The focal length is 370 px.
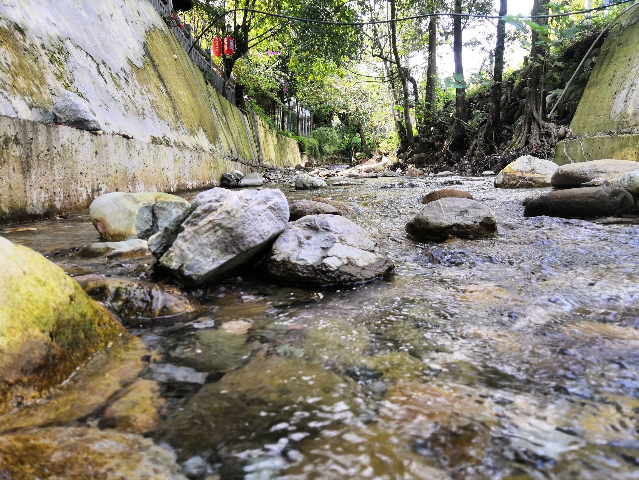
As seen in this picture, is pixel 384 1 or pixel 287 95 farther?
pixel 287 95

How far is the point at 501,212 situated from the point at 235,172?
23.0 feet

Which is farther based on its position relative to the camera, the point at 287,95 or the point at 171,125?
the point at 287,95

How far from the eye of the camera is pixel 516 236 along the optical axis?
352 cm

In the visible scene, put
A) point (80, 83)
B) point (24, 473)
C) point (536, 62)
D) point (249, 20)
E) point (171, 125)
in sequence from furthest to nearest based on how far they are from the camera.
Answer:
point (249, 20)
point (536, 62)
point (171, 125)
point (80, 83)
point (24, 473)

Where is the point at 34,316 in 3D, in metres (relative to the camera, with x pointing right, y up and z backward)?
(-0.93, -0.25, -1.20)

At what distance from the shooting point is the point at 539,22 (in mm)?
9594

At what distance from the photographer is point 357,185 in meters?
9.73

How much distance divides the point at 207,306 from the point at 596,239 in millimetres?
3291

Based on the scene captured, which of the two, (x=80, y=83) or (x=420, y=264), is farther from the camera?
(x=80, y=83)

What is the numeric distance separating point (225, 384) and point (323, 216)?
172 cm

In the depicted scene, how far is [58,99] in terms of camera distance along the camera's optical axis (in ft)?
11.8

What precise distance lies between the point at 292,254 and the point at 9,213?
2500 mm

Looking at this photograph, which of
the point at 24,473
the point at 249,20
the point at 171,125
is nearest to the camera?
the point at 24,473

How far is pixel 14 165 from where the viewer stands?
2.99m

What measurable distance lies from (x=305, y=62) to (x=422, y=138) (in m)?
7.36

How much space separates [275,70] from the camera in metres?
20.0

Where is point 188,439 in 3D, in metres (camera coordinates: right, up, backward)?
(-0.35, -0.53, -0.98)

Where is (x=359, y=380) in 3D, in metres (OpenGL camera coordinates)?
(0.14, -0.48, -1.26)

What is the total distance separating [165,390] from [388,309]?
44.2 inches

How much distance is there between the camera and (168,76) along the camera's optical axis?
7.58m

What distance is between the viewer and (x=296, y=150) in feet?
89.5

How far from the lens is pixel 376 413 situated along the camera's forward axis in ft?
3.53
